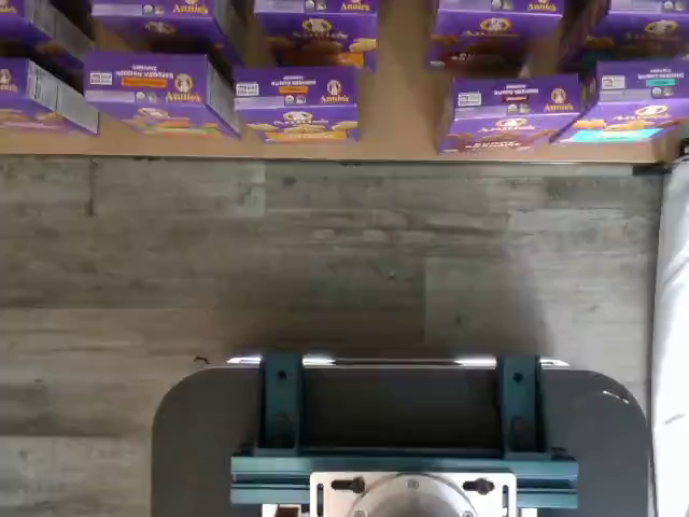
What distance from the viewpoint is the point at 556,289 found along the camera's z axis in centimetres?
98.5

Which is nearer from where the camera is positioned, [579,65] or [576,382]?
[576,382]

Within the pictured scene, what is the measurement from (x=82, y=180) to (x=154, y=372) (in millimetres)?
315

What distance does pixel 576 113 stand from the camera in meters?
0.719

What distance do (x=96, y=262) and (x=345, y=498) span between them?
23.96 inches

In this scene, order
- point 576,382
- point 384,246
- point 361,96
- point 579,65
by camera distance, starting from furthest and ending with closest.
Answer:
1. point 384,246
2. point 361,96
3. point 579,65
4. point 576,382

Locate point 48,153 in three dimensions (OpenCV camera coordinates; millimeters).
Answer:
(-442, -169, 949)

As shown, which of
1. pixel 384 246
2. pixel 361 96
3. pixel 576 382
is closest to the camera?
pixel 576 382

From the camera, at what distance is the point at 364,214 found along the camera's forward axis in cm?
99.4

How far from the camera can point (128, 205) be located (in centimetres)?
100.5

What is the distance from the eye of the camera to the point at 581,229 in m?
0.983

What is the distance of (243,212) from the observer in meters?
1.000

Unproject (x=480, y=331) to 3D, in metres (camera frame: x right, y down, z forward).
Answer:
(0.194, 0.093, 0.989)

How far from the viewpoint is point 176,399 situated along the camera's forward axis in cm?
66.1

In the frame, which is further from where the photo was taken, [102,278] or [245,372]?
[102,278]

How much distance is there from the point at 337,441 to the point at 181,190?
0.515 meters

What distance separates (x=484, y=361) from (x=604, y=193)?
1.435 ft

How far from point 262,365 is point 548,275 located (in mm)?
519

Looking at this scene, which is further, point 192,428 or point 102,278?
point 102,278

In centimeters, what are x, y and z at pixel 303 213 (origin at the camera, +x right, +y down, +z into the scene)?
(-7.8, -8.7, 99.7)

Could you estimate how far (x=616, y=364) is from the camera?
98.2 cm

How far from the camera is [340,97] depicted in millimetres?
724

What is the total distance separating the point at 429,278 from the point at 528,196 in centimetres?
19.4
